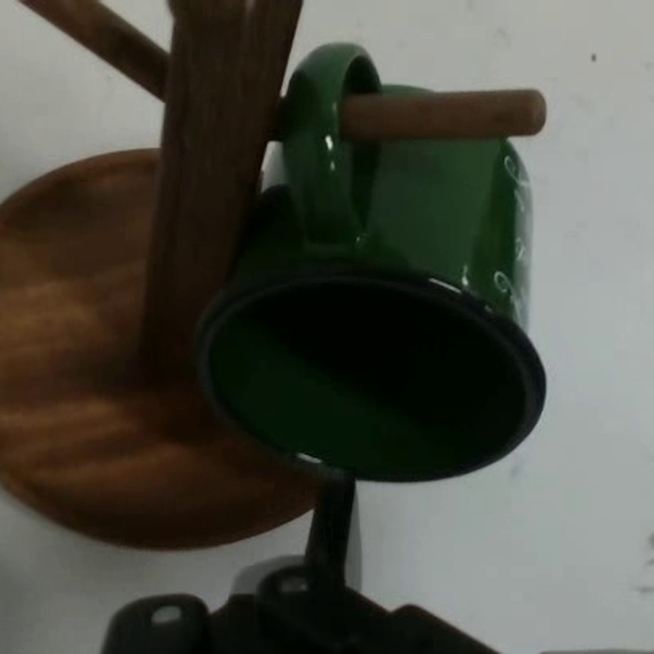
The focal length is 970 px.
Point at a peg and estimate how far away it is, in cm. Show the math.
Pixel: (441, 114)
Opposite edges: (341, 116), (545, 113)
Size in the image = sqrt((545 - 341)^2 + (116 - 113)^2) = 204 px
Physical size: about 4.6 cm
Distance = focal length * physical size / size in the image = 970 * 4.6 / 204 = 21.9 cm
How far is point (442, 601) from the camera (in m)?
0.328
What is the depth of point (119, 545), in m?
0.302
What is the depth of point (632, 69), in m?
0.464
